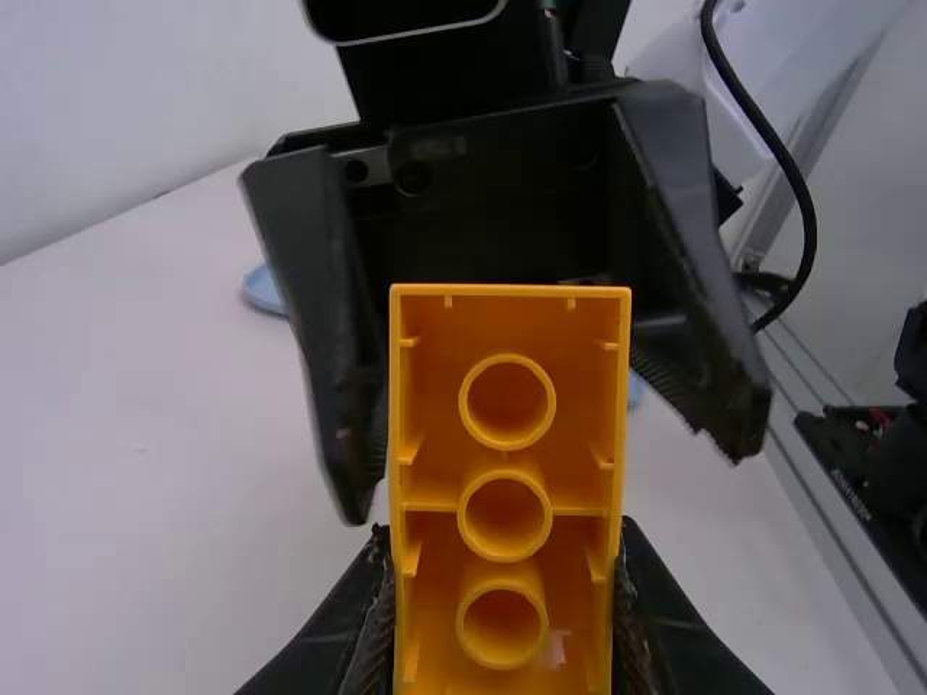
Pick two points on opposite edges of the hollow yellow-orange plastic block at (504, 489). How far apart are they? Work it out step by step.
True size ≈ 3.3 cm
Opposite edges: (390, 489), (621, 491)
Apparent size = √((621 - 390)² + (491 - 489)²) = 231 px
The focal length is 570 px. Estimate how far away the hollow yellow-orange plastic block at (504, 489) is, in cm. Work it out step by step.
Depth = focal length · true size / apparent size = 570 · 3.3 / 231 = 8.1 cm
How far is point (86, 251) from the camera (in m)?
0.50
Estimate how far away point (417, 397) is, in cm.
8.6
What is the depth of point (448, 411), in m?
0.09
